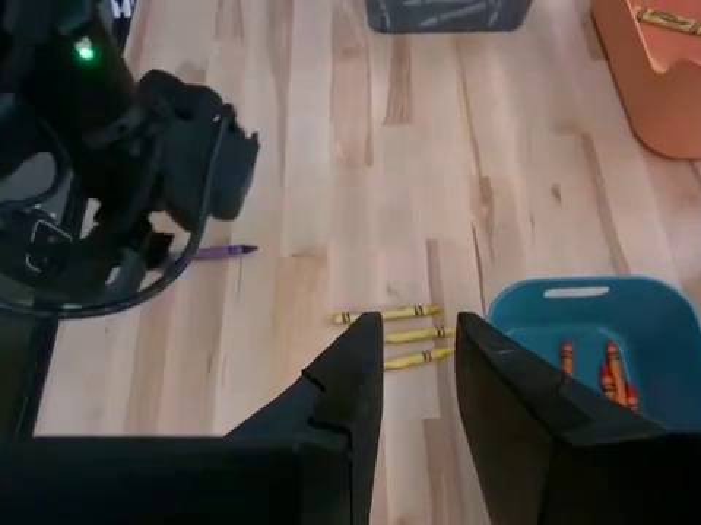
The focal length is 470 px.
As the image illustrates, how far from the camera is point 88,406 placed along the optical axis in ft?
1.287

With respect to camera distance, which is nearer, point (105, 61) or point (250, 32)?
point (105, 61)

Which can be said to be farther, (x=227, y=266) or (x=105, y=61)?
(x=227, y=266)

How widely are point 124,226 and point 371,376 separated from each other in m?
0.266

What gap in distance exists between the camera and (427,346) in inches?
15.36

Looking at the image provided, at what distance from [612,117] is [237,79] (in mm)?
396

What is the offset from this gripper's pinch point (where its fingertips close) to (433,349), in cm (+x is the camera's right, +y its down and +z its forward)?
(5.0, 5.3, 27.8)

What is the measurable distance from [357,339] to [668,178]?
47.0 centimetres

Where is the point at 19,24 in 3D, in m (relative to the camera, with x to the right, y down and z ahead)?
(-0.128, -0.093, 0.191)

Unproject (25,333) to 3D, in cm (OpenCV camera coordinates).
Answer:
(-27.2, 6.0, 41.4)

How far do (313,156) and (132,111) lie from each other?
22.0 cm

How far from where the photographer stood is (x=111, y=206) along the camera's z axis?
30.1cm

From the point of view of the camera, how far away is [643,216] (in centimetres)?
42.1

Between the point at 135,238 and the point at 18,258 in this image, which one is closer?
the point at 135,238

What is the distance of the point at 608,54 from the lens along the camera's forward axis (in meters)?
0.486

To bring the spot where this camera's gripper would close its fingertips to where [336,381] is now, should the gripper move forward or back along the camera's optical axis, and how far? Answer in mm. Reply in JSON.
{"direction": "back", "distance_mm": 36}

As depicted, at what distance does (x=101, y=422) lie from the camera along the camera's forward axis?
386mm

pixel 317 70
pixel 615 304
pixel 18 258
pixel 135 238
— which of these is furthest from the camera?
pixel 317 70

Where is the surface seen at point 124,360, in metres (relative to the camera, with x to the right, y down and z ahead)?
(-0.186, 0.082, 0.404)

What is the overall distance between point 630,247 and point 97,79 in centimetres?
42.2

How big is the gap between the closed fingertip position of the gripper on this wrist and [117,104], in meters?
0.230

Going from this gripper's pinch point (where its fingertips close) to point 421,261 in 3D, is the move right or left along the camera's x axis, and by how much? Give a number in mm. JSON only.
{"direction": "right", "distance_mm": 46}

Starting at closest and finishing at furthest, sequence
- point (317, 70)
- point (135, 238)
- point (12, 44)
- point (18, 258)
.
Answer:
point (12, 44)
point (135, 238)
point (18, 258)
point (317, 70)

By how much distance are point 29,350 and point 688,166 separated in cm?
61.9

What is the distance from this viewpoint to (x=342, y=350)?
0.085 metres

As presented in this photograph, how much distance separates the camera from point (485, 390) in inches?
3.30

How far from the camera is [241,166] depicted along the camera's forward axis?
302 mm
